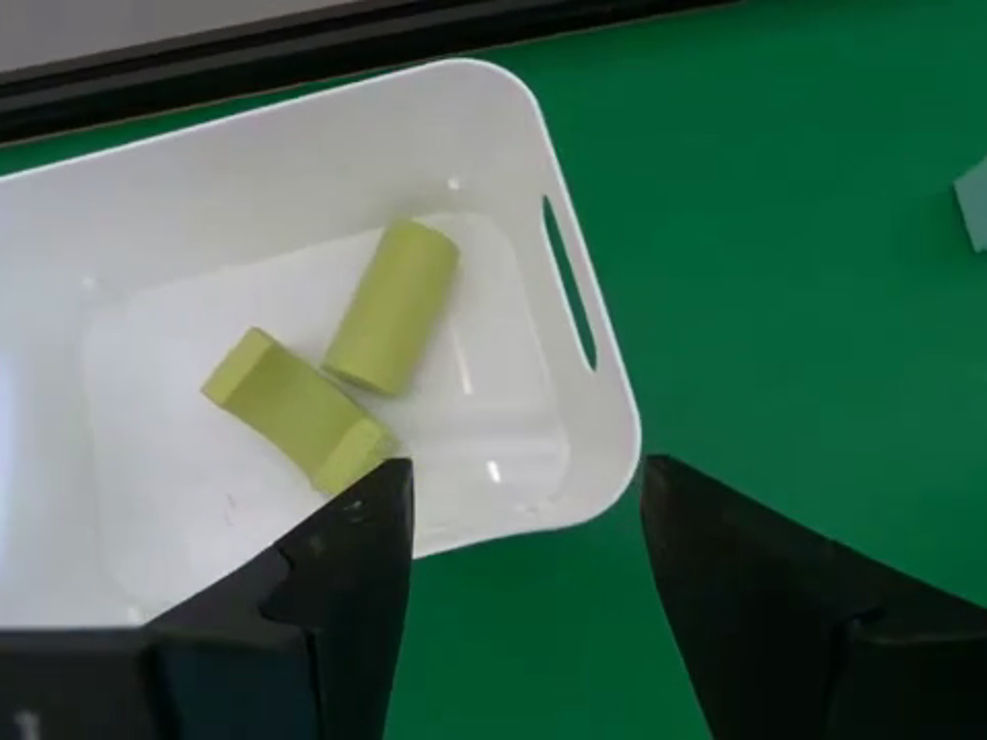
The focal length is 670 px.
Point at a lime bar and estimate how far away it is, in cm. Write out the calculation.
Position in the image: (264, 383)
Edge pixels: (275, 443), (328, 380)
Size in the image = √((328 - 275)² + (443 - 380)²) = 82 px
Physical size ≈ 3.0 cm
Depth = focal length · physical size / size in the image = 670 · 3.0 / 82 = 24.5 cm
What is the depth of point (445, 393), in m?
0.256
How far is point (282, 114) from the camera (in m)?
0.196
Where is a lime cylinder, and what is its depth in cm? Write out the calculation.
Position in the image: (401, 294)
Edge pixels: (359, 385), (433, 228)
Size in the image = √((433 - 359)² + (385 - 228)²) = 174 px
Physical size ≈ 6.5 cm
Depth = focal length · physical size / size in the image = 670 · 6.5 / 174 = 25.0 cm
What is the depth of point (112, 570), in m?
0.248
